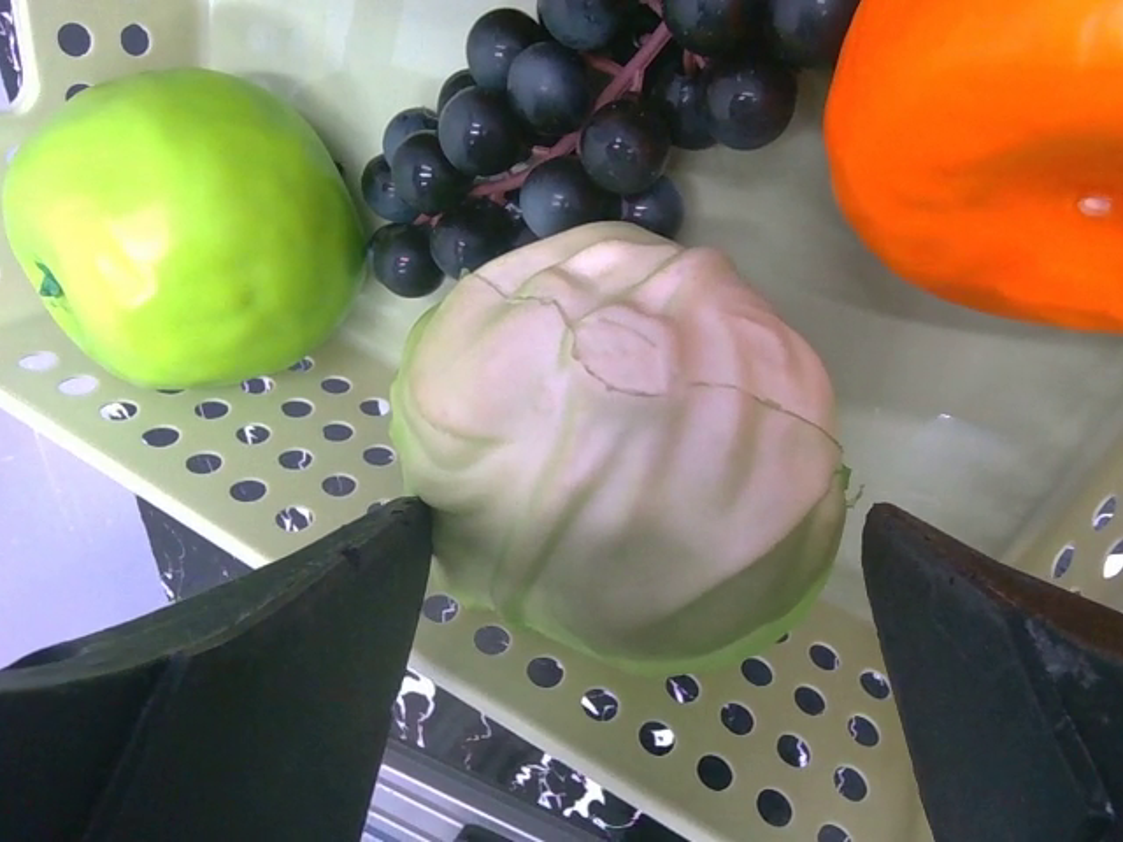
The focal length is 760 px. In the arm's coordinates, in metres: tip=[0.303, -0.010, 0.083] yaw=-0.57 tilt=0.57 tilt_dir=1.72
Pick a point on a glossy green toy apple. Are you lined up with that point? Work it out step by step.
Glossy green toy apple: pixel (181, 220)
Spot straight below the gripper: (644, 518)
Gap right in the picture ≈ -0.112 m
Gap up in the picture ≈ 0.049 m
Picture right, in the arm's axes = (cos(yaw), sin(yaw)) = (cos(-0.57), sin(-0.57)) = (0.842, -0.540)
Picture up, in the arm's axes = (-sin(yaw), cos(yaw)) = (0.540, 0.842)
Move = gap right × picture right + gap up × picture up = -0.112 × (0.842, -0.540) + 0.049 × (0.540, 0.842) = (-0.068, 0.102) m
Target = tip + move = (0.303, -0.010) + (-0.068, 0.102) = (0.235, 0.092) m
Distance to move = √((-0.068)² + 0.102²) = 0.123 m
Lined up (within 0.02 m)? 0.123 ≥ 0.02, so no
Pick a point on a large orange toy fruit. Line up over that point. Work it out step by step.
Large orange toy fruit: pixel (1120, 158)
Spot straight below the gripper: (644, 518)
Gap right in the picture ≈ 0.065 m
Gap up in the picture ≈ 0.070 m
Picture right, in the arm's axes = (cos(yaw), sin(yaw)) = (cos(-0.57), sin(-0.57)) = (0.842, -0.540)
Picture up, in the arm's axes = (-sin(yaw), cos(yaw)) = (0.540, 0.842)
Move = gap right × picture right + gap up × picture up = 0.065 × (0.842, -0.540) + 0.070 × (0.540, 0.842) = (0.093, 0.024) m
Target = tip + move = (0.303, -0.010) + (0.093, 0.024) = (0.396, 0.014) m
Distance to move = √(0.093² + 0.024²) = 0.096 m
Already lined up (within 0.02 m)? 0.096 ≥ 0.02, so no
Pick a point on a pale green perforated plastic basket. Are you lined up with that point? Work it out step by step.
Pale green perforated plastic basket: pixel (962, 421)
Spot straight below the gripper: (644, 518)
Gap right in the picture ≈ 0.055 m
Gap up in the picture ≈ 0.005 m
Picture right, in the arm's axes = (cos(yaw), sin(yaw)) = (cos(-0.57), sin(-0.57)) = (0.842, -0.540)
Picture up, in the arm's axes = (-sin(yaw), cos(yaw)) = (0.540, 0.842)
Move = gap right × picture right + gap up × picture up = 0.055 × (0.842, -0.540) + 0.005 × (0.540, 0.842) = (0.049, -0.025) m
Target = tip + move = (0.303, -0.010) + (0.049, -0.025) = (0.352, -0.035) m
Distance to move = √(0.049² + (-0.025)²) = 0.055 m
Lined up (within 0.02 m)? 0.055 ≥ 0.02, so no
